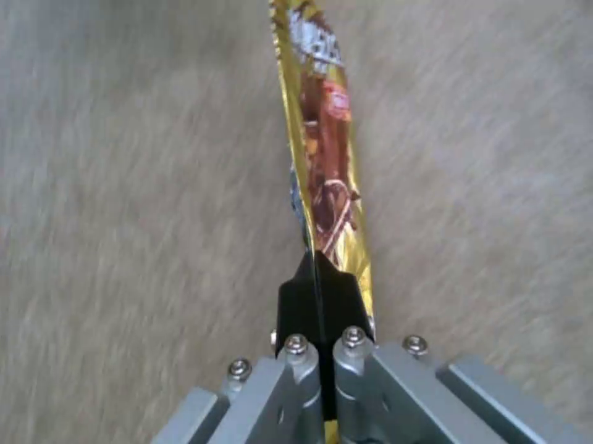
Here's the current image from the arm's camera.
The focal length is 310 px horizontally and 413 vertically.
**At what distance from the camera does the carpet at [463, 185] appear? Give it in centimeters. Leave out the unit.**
23.3

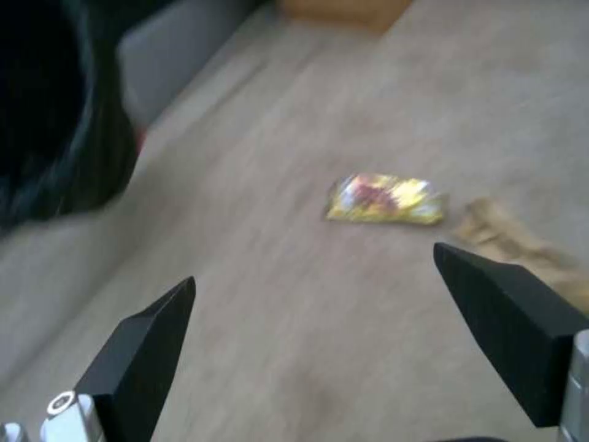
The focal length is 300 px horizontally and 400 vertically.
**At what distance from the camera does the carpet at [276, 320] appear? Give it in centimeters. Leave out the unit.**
44.9

